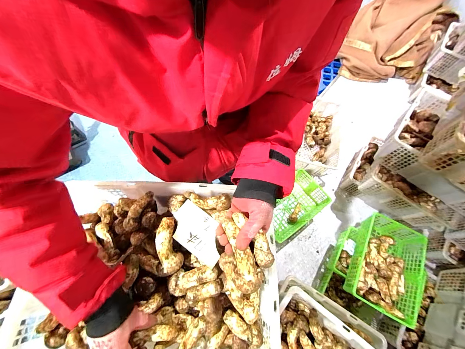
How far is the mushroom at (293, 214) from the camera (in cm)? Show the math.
Edges: (300, 203), (289, 223)
Real span ≈ 11.0 cm
Span in the image = √((300 - 289)² + (223 - 203)²) = 23 px
Focal length ≈ 200 px
Distance from the camera = focal length · real span / span in the image = 200 · 11.0 / 23 = 95.7 cm
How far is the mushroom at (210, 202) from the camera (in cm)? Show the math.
Edges: (184, 196), (230, 198)
Real span ≈ 10.4 cm
Span in the image = √((230 - 184)² + (198 - 196)²) = 46 px
Distance from the camera = focal length · real span / span in the image = 200 · 10.4 / 46 = 45.2 cm
